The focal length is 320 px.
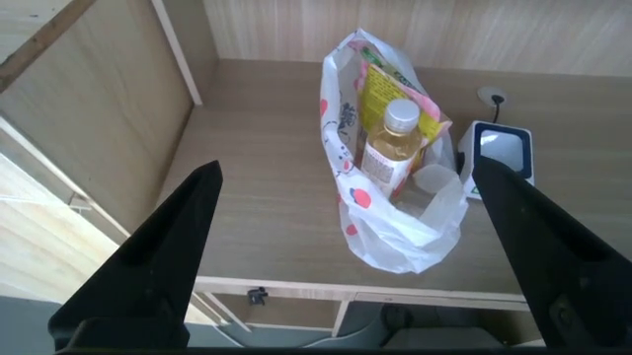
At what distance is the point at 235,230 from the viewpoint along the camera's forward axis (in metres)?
0.483

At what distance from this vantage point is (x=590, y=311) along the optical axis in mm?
76

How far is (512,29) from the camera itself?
0.613 m

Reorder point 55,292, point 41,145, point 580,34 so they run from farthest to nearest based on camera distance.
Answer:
point 55,292, point 580,34, point 41,145

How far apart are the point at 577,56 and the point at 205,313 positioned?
3.389 feet

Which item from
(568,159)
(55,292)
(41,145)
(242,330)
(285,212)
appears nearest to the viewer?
(41,145)

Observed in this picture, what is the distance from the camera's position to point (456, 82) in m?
0.672

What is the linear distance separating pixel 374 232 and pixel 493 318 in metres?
0.835

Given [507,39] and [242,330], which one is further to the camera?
[242,330]

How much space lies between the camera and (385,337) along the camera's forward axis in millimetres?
1055

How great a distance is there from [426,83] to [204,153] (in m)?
0.457

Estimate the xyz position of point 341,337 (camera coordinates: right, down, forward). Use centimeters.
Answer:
(7.7, 49.0, 104.8)

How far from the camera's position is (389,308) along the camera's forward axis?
43.23 inches

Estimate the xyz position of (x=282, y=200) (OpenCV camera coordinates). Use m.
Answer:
(-0.053, 0.025, 0.512)

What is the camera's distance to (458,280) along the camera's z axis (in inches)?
17.59

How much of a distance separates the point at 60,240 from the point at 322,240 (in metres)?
0.390

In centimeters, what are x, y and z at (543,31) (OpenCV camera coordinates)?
(42.5, -29.0, 61.2)

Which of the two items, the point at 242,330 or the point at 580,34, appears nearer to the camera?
the point at 580,34

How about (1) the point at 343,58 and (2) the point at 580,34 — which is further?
(2) the point at 580,34

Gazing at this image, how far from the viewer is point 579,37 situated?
2.043 ft

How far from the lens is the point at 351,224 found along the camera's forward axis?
46.1 cm

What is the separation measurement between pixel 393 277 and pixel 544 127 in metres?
0.428

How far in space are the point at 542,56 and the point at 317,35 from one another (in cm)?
45.6
